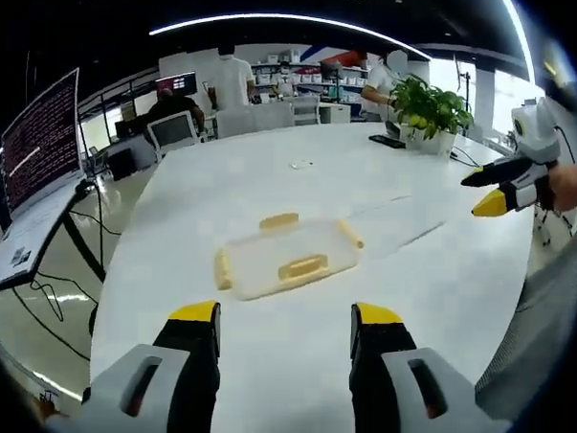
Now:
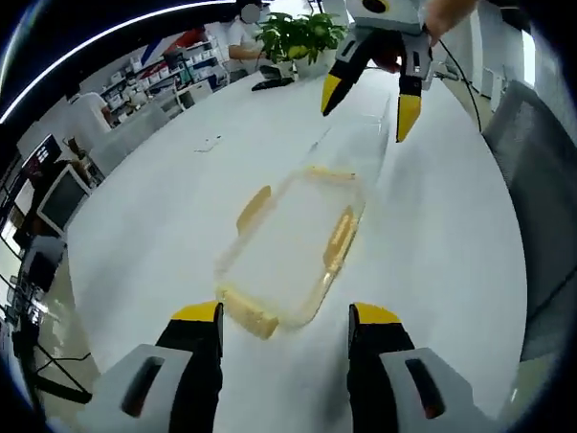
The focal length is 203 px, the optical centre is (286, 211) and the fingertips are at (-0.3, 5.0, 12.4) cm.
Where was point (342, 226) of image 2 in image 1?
[308, 261]
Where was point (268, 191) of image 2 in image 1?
[296, 217]
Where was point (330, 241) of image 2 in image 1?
[290, 264]
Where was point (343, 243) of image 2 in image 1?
[304, 273]
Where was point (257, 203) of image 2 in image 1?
[283, 220]
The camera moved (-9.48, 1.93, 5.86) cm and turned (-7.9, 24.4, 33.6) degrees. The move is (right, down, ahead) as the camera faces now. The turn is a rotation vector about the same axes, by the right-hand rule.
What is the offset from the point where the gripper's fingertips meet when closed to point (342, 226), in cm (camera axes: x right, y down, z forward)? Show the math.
In image 1: (308, 261)
Lens distortion: small
Without the rotation = (308, 261) rotated by (7.9, -24.4, -33.6) degrees = (241, 239)
Disparity in x = 241 - 342 = -101 px
Pixels from centre = 241 - 286 = -45 px
Depth = (focal length * move right - pixels from centre * move ahead) / disparity = (203 * (-9.48) - (-45) * 5.86) / (-101) = (-1924.44 - (-263.7)) / (-101) = -1660.74 / (-101) = 16.4 cm
Right of the camera = (x - centre x) * depth / focal length = (342 - 286) * 16.4 / 203 = 4.5 cm
Down from the camera = (y - centre y) * depth / focal length = (226 - 211) * 16.4 / 203 = 1.2 cm
Offset = (right, down, depth) - fingertips = (4.5, 1.2, 16.4) - (-0.3, 5.0, 12.4) = (4.8, -3.8, 4.0) cm
If I closed now, would that point be between the fingertips? no
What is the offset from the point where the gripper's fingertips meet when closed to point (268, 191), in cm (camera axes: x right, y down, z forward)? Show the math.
In image 1: (296, 217)
Lens distortion: small
Without the rotation = (296, 217) rotated by (7.9, -24.4, -33.6) degrees = (204, 209)
Disparity in x = 204 - 268 = -64 px
Pixels from centre = 204 - 286 = -82 px
Depth = (focal length * move right - pixels from centre * move ahead) / disparity = (203 * (-9.48) - (-82) * 5.86) / (-64) = (-1924.44 - (-480.52)) / (-64) = -1443.92 / (-64) = 22.6 cm
Right of the camera = (x - centre x) * depth / focal length = (268 - 286) * 22.6 / 203 = -2.0 cm
Down from the camera = (y - centre y) * depth / focal length = (191 - 211) * 22.6 / 203 = -2.2 cm
Offset = (right, down, depth) - fingertips = (-2.0, -2.2, 22.6) - (-0.3, 5.0, 12.4) = (-1.7, -7.2, 10.2) cm
If I closed now, would that point be between the fingertips? no
